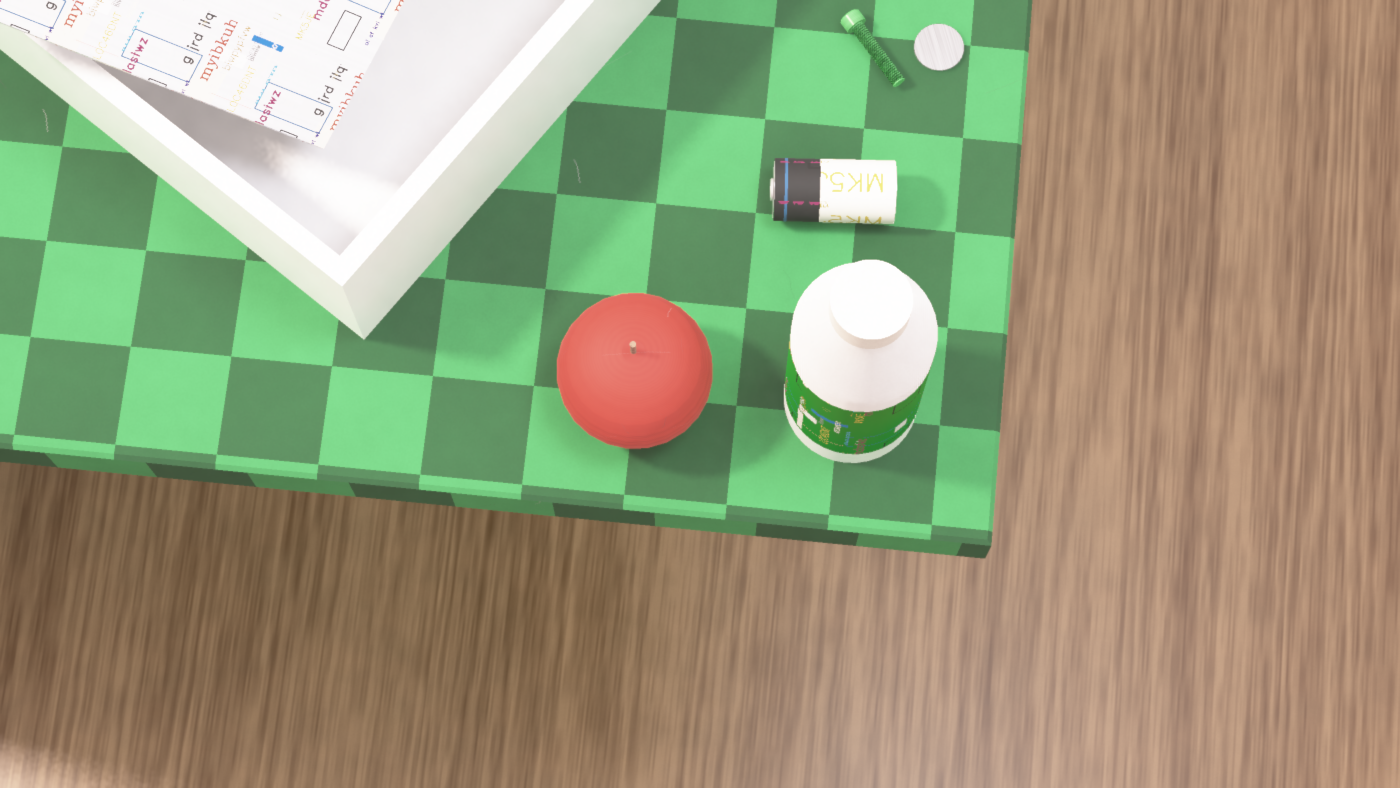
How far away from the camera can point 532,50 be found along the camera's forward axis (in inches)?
43.76

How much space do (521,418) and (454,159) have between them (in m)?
0.115

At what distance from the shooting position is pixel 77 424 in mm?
1149

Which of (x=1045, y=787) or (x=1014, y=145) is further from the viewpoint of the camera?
(x=1045, y=787)

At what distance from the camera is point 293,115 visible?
111.7cm

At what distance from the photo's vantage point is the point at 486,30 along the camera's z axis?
1.191 meters

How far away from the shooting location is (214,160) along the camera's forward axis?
1.099 m

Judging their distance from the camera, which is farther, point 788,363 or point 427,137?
point 427,137

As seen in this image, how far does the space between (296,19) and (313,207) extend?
102 millimetres

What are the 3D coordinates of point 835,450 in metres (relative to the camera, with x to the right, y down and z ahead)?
(0.054, 0.023, 1.129)

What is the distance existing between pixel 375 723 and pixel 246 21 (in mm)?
889

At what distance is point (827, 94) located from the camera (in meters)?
1.187

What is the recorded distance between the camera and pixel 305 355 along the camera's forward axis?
1.157m

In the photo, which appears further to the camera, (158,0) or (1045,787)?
(1045,787)

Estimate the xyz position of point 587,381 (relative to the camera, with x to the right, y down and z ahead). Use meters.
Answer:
(-0.044, -0.005, 1.102)

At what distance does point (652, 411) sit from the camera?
3.612ft

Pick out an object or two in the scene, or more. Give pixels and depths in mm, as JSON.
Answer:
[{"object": "bolt", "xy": [871, 45], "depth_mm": 1185}, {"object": "bottle", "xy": [858, 360], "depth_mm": 1036}]

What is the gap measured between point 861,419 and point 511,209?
0.191 meters
